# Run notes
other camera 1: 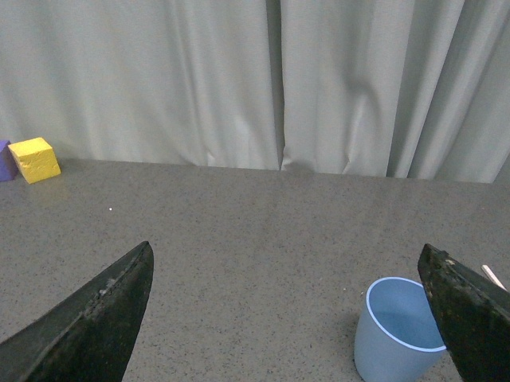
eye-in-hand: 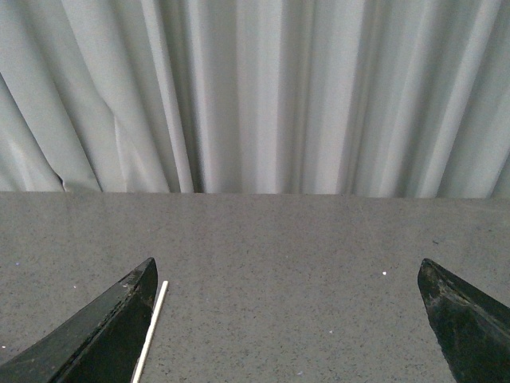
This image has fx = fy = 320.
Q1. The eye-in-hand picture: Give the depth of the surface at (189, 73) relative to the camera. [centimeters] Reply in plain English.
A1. That's 59.5 cm.

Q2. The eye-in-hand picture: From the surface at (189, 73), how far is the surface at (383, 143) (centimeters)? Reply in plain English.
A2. 40.8 cm or so.

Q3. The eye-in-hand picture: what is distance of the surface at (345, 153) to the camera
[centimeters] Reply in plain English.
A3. 65.8 cm, roughly.

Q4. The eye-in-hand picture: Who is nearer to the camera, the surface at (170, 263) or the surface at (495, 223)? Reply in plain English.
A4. The surface at (170, 263) sits closer.

